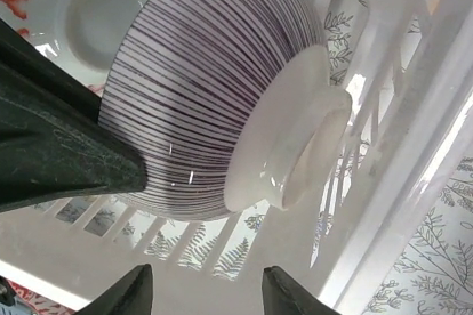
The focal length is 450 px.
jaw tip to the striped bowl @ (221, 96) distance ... 5.0 cm
